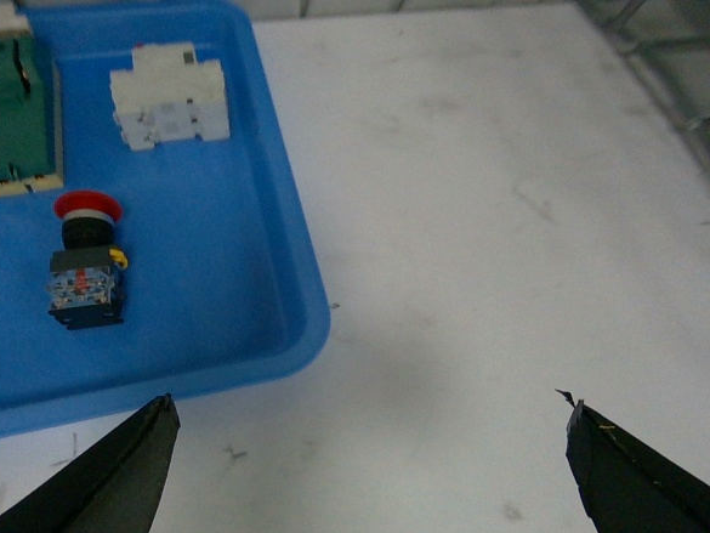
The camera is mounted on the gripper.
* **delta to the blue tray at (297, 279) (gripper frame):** 2.2 cm left / 6.1 cm down / 17.0 cm forward.
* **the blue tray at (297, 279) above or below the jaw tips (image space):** Above.
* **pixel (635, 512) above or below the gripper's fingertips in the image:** Below.
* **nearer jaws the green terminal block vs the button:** The button.
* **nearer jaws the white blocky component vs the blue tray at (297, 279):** The blue tray.
